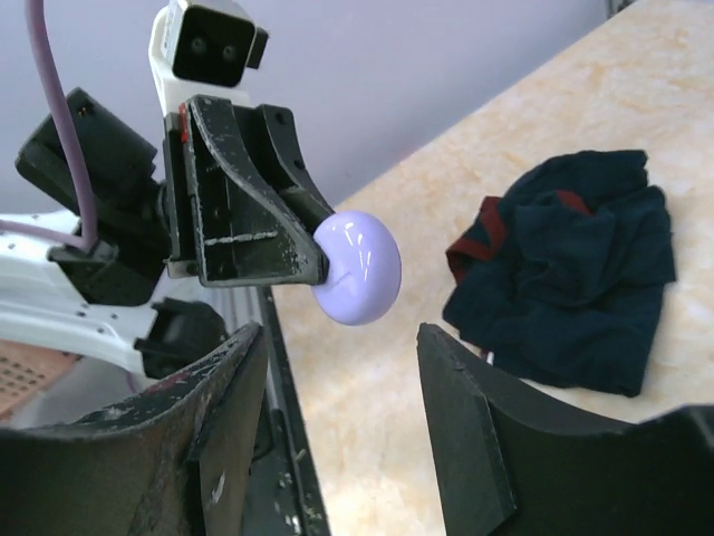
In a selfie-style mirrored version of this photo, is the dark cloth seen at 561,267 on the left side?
Yes.
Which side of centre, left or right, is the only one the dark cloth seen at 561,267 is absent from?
Left.
